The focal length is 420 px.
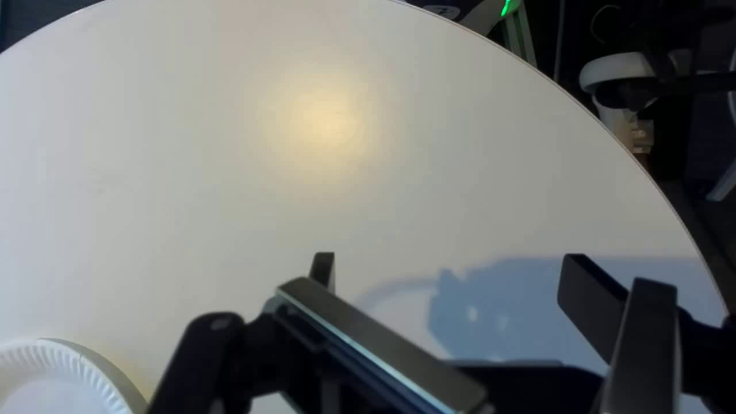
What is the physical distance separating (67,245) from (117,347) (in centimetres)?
11.0

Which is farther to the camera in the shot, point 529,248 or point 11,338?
point 11,338

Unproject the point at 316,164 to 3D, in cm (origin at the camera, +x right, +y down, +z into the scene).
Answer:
(-4.7, -3.9, 37.1)

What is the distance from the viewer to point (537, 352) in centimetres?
35.9

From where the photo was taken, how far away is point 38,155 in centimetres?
40.8

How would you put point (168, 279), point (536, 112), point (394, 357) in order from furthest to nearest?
point (168, 279) > point (536, 112) > point (394, 357)

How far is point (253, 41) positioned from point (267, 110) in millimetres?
61

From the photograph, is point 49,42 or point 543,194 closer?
point 543,194

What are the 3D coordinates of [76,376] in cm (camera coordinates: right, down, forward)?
(-28.2, 16.1, 40.6)

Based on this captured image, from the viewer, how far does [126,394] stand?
0.397 m

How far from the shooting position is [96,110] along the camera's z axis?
39.7 centimetres

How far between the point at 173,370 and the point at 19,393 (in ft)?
1.558

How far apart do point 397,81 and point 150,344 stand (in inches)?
13.25

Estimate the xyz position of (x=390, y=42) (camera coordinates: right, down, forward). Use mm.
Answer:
(17, -140, 354)

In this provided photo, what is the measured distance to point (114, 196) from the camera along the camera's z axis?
40.0 cm

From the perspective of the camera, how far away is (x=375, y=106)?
0.360 m

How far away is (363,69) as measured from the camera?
359 millimetres

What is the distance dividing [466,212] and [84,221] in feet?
1.178

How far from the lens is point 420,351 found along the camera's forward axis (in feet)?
0.290

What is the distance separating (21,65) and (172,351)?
0.309 meters

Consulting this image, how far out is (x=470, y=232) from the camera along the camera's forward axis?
0.358 meters

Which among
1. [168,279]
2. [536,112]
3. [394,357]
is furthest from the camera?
[168,279]

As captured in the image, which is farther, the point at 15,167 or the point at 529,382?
the point at 15,167
